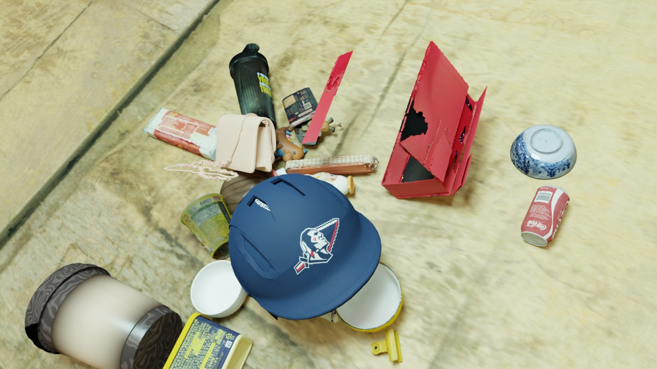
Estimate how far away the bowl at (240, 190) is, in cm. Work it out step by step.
Opposite edges: (229, 212), (271, 172)
Real size: about 12.2 cm
Apparent size = sqrt((271 - 229)^2 + (212 - 172)^2) = 58 px
Focal length: about 470 px
Distance from the camera = focal length * real size / apparent size = 470 * 12.2 / 58 = 98.9 cm
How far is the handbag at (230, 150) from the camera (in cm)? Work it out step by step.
Opposite edges: (165, 167), (273, 160)
Real size: about 21.8 cm
Apparent size = sqrt((273 - 165)^2 + (167 - 160)^2) = 108 px
Distance from the camera = focal length * real size / apparent size = 470 * 21.8 / 108 = 94.9 cm
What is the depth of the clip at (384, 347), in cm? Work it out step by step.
Opposite edges: (391, 328), (391, 361)
Real size: about 5.4 cm
Apparent size = 361 - 328 = 33 px
Distance from the camera = focal length * real size / apparent size = 470 * 5.4 / 33 = 76.9 cm
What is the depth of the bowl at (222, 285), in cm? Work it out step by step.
Opposite edges: (204, 266), (229, 315)
Real size: about 10.5 cm
Apparent size = sqrt((229 - 204)^2 + (315 - 266)^2) = 55 px
Distance from the camera = focal length * real size / apparent size = 470 * 10.5 / 55 = 89.7 cm
